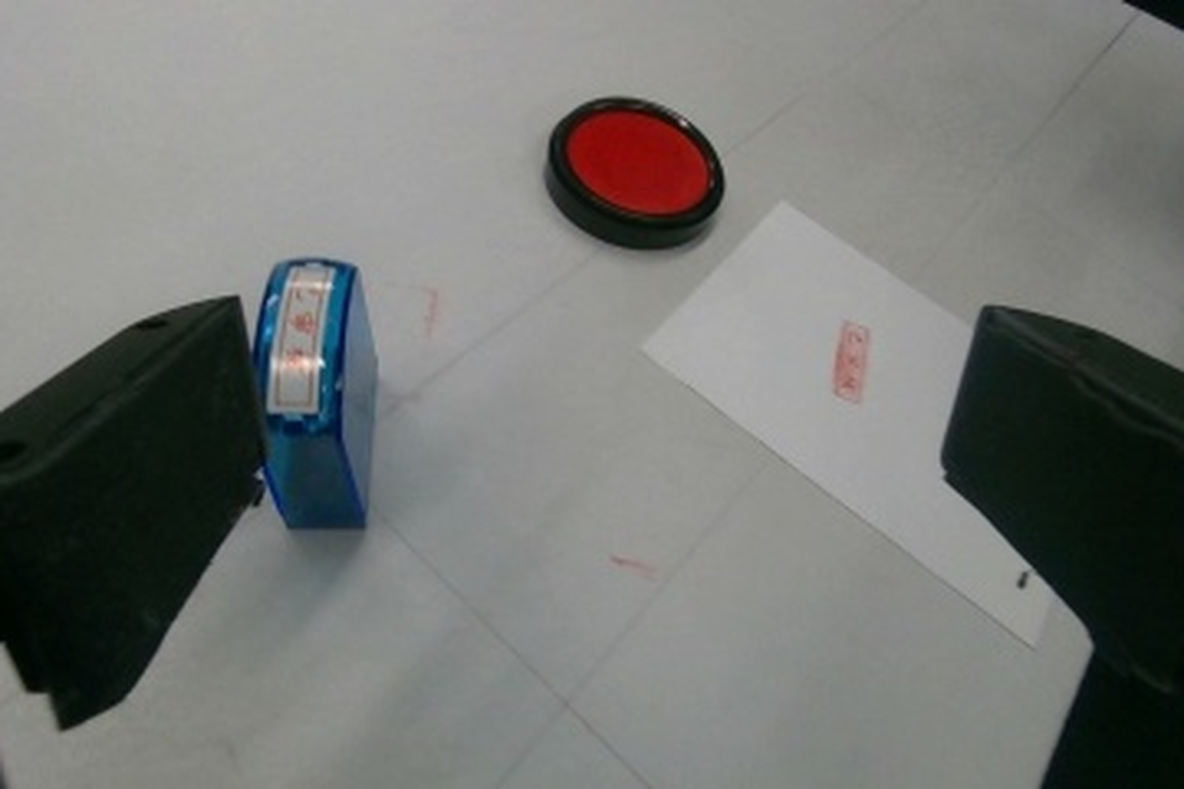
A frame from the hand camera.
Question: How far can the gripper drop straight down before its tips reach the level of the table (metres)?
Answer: 0.102 meters

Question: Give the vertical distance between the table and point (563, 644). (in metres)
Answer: 0.000 meters

